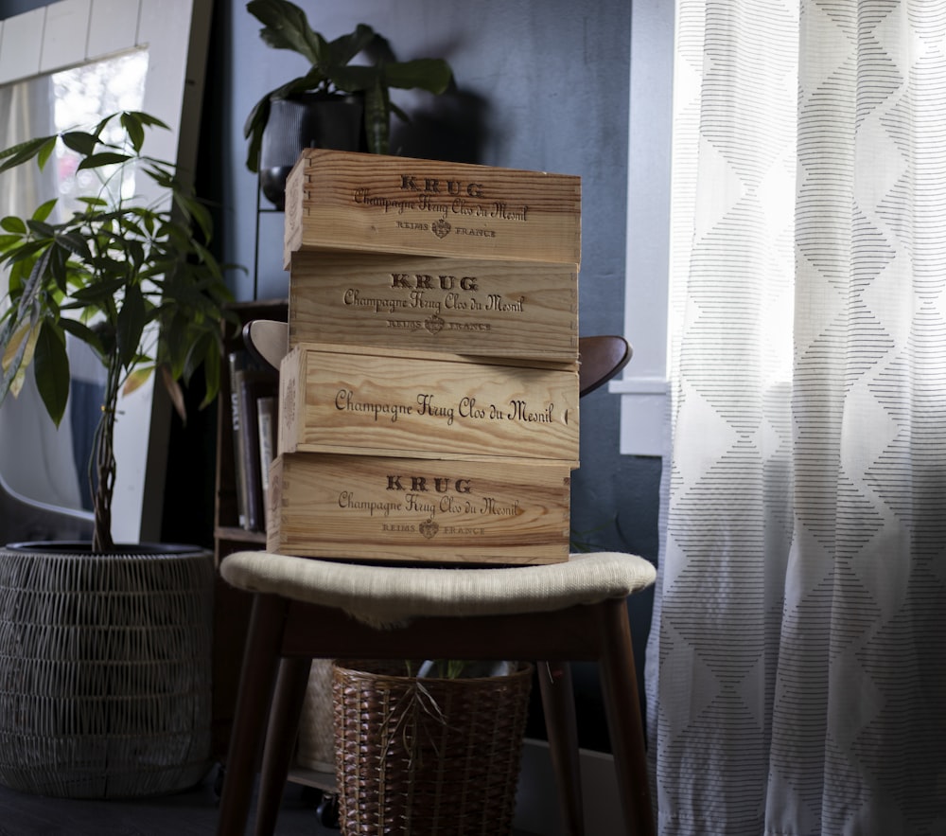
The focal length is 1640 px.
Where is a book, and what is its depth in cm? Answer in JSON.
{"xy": [236, 435], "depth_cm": 260.3}
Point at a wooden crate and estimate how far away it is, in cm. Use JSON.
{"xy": [417, 509], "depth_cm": 190.4}
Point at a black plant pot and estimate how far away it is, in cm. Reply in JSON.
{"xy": [306, 133], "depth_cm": 249.5}
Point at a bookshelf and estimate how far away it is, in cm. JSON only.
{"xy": [232, 542], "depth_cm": 259.8}
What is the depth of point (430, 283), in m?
1.92
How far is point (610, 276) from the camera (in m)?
2.38
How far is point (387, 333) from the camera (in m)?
1.92
